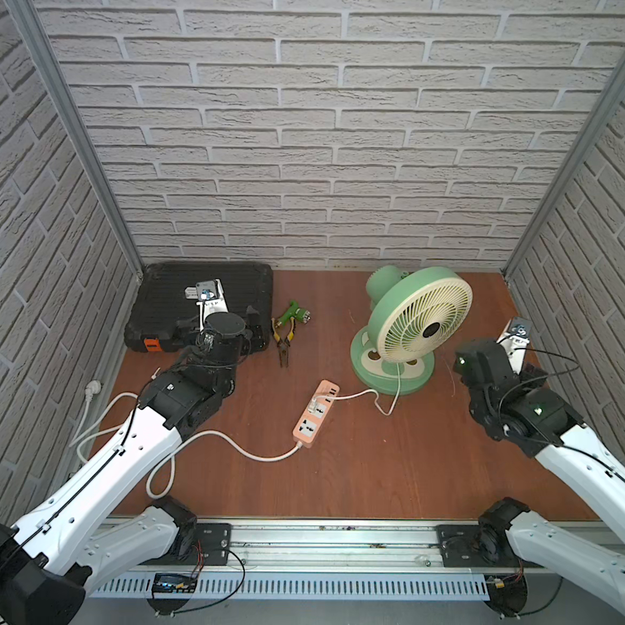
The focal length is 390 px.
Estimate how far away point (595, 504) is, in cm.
46.0
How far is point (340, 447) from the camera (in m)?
0.88
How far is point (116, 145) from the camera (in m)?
0.95
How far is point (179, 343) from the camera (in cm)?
99.8
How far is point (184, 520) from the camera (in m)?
0.65
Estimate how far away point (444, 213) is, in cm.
110.8
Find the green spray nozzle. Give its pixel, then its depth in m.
(293, 310), 1.092 m
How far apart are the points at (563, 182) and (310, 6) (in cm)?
74.1
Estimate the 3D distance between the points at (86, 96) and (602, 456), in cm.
113.7
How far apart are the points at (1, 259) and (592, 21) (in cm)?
120.0
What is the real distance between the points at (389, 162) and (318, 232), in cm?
28.4
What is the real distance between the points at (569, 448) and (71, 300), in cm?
99.7
